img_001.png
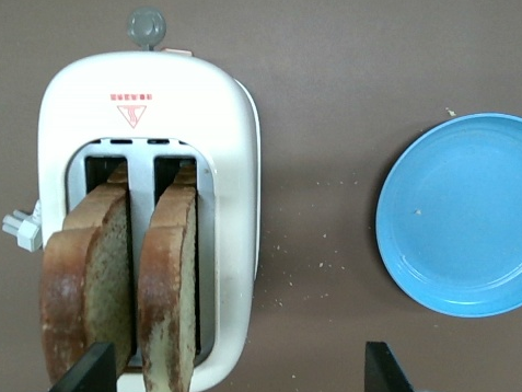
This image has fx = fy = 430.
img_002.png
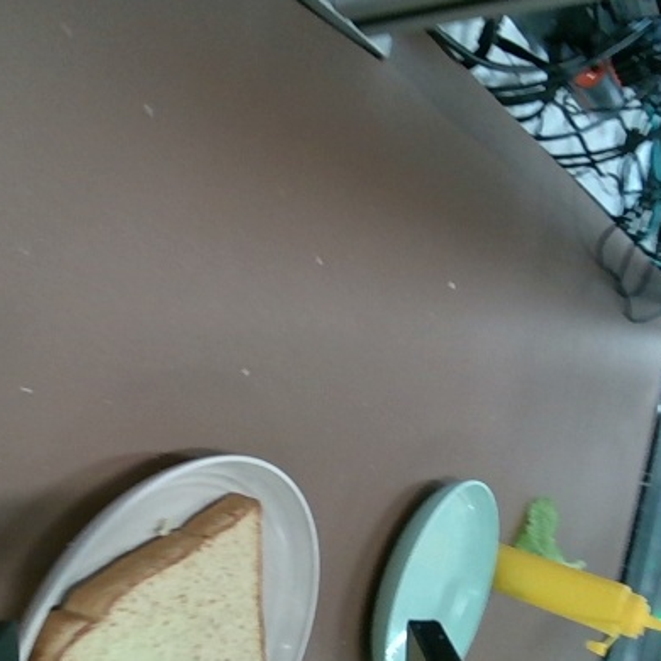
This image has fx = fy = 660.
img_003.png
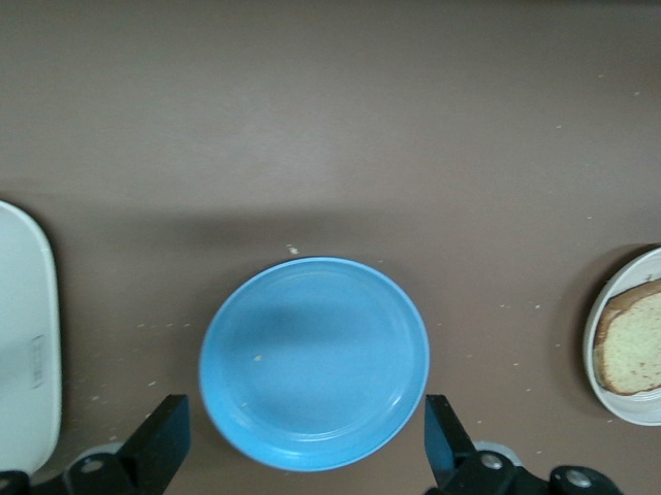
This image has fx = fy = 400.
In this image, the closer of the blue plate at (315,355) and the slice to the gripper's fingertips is the blue plate.
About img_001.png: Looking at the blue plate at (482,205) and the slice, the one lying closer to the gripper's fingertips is the slice.
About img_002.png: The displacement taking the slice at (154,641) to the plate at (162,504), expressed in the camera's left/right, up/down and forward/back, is 0 centimetres to the right, 6 centimetres up and 0 centimetres forward.
